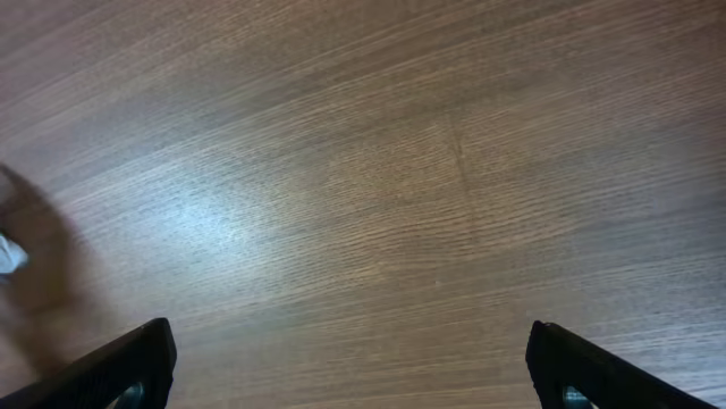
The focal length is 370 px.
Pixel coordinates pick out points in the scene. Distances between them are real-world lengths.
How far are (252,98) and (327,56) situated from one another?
0.222 feet

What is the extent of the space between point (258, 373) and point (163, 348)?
0.794 ft

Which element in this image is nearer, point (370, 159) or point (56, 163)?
point (370, 159)

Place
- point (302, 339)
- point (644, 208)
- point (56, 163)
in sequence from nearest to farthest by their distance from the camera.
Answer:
point (644, 208) < point (302, 339) < point (56, 163)

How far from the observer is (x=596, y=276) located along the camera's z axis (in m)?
0.244

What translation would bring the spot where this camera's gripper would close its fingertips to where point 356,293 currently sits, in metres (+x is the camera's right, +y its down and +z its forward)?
(-0.002, 0.034, 0.186)

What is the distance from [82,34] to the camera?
31.8cm

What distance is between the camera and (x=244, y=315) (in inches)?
11.92

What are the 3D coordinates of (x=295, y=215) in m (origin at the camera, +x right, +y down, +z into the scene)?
(-0.050, 0.009, 0.287)

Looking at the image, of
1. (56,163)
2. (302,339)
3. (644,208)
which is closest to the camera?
(644,208)

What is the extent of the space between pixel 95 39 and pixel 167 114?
9.7 cm

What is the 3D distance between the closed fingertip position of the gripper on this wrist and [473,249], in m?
0.184

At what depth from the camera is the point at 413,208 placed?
0.267 m

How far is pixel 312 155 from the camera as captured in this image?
0.922 ft

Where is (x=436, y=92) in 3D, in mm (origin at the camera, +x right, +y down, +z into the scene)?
(54, -78, 258)

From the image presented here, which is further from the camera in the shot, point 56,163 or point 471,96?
point 56,163

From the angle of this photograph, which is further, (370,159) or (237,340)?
(237,340)

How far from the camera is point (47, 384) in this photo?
6.1 centimetres

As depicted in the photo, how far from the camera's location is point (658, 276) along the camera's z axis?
0.775ft

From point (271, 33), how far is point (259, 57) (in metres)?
0.020

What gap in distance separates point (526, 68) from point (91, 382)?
270 mm

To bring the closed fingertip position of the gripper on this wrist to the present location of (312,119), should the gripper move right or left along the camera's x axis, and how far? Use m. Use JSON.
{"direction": "left", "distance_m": 0.035}

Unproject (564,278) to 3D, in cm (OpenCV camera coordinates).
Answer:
(13.9, 5.1, 24.9)

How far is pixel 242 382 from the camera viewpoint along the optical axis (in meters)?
0.308

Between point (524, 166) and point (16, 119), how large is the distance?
0.445 m

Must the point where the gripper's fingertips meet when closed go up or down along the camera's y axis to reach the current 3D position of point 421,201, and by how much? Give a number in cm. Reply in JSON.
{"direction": "up", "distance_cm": 3.6}

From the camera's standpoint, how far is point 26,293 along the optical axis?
0.352 metres
